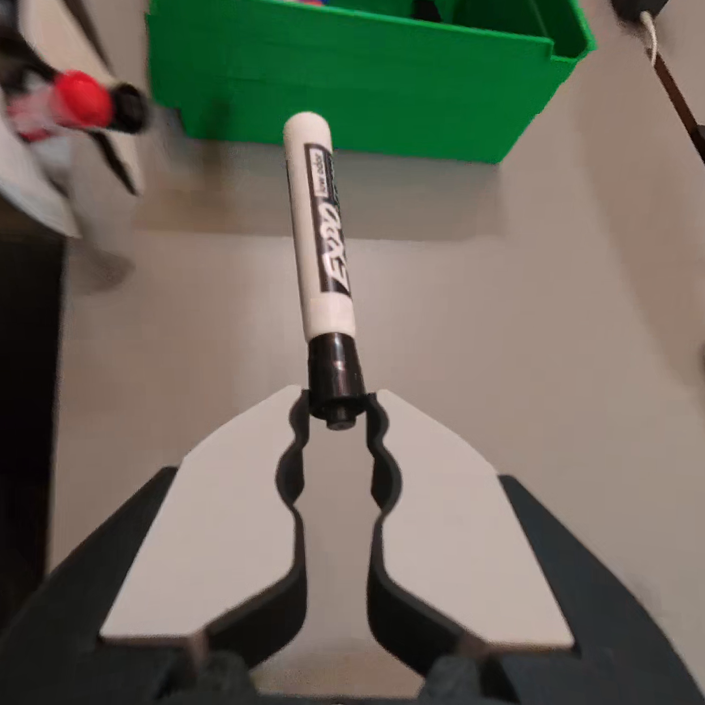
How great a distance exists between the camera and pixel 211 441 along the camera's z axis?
101mm

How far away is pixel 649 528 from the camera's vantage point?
0.292 m

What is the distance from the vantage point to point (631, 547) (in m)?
0.283

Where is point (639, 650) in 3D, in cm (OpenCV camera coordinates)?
(4.0, 4.2, 5.9)

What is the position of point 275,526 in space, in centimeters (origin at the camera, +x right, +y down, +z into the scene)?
(-1.4, 3.2, 7.8)

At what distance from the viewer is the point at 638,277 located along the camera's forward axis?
0.408 meters

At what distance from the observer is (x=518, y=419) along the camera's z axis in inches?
12.31

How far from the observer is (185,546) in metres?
0.072

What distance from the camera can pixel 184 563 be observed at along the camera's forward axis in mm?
69

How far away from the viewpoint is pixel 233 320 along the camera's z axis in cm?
30.2

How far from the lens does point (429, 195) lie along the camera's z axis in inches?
15.70

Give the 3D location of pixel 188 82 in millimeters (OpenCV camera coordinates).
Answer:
(-109, -171, 331)
